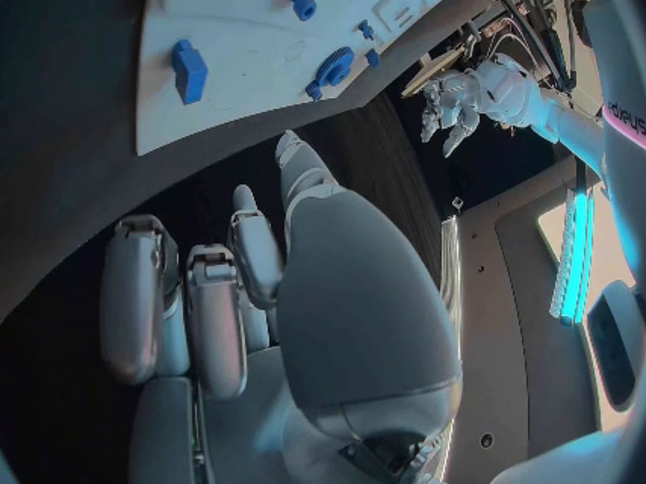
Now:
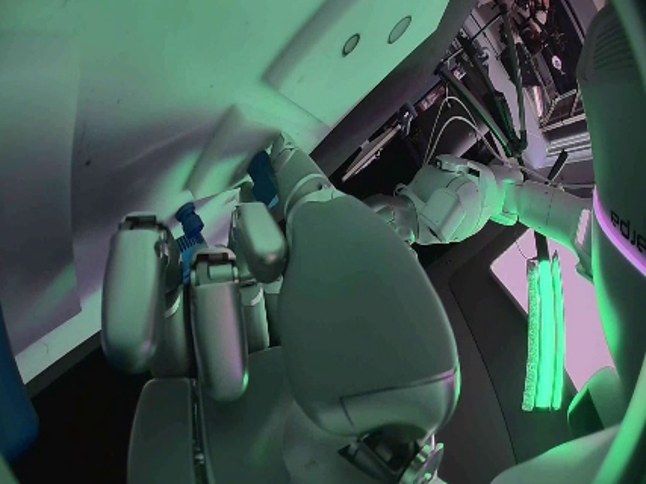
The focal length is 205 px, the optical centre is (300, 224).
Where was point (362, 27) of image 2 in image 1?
out of view
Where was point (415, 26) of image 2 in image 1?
out of view
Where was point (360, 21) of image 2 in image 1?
out of view
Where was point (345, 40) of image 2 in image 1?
out of view
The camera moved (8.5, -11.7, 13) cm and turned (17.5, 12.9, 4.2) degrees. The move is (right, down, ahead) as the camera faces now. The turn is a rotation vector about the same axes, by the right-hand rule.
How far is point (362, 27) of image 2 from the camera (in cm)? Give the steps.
Match in image 1: out of view, so can't triangulate
Estimated depth ~ 8.7 cm
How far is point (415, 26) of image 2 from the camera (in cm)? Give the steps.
Match in image 1: out of view, so can't triangulate
Estimated depth ~ 12.2 cm
